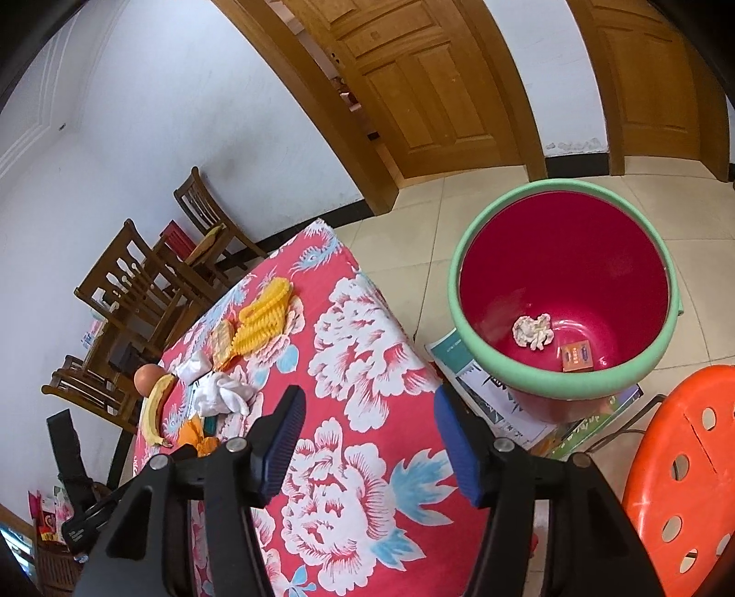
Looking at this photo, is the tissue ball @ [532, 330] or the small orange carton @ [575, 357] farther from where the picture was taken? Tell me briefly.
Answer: Farther: the tissue ball
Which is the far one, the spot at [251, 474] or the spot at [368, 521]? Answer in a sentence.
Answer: The spot at [368, 521] is the farther one.
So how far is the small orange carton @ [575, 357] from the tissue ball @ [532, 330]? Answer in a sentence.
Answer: That's roughly 8.7 centimetres.
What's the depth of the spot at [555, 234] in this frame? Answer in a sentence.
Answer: It's roughly 29.1 centimetres from the lens.
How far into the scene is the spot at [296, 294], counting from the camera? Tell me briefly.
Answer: Estimated at 36.7 centimetres.
